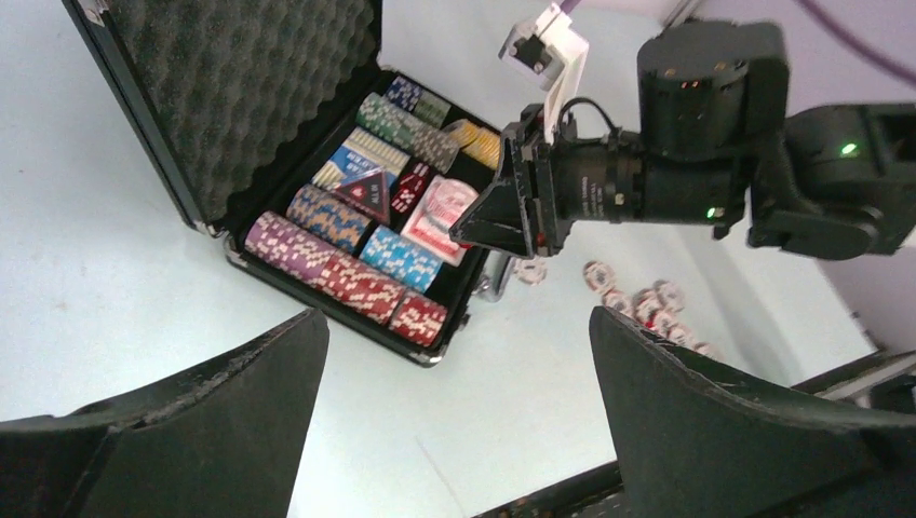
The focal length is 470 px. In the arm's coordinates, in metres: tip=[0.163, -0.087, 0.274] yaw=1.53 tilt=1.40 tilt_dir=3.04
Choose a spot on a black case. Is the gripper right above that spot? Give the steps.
Black case: pixel (322, 130)
Spot straight below the gripper: (348, 436)
Offset right in the picture ≈ -0.062 m
Offset up in the picture ≈ 0.278 m
Picture right, in the arm's axes = (cos(yaw), sin(yaw)) = (cos(1.53), sin(1.53)) = (0.041, 0.999)
Picture up, in the arm's axes = (-sin(yaw), cos(yaw)) = (-0.999, 0.041)
Move = offset right × picture right + offset up × picture up = -0.062 × (0.041, 0.999) + 0.278 × (-0.999, 0.041) = (-0.280, -0.051) m
New position = tip + move = (0.163, -0.087) + (-0.280, -0.051) = (-0.117, -0.138) m
Length of the move = √((-0.280)² + (-0.051)²) = 0.285 m
Lined up (within 0.02 m)? 0.285 ≥ 0.02, so no
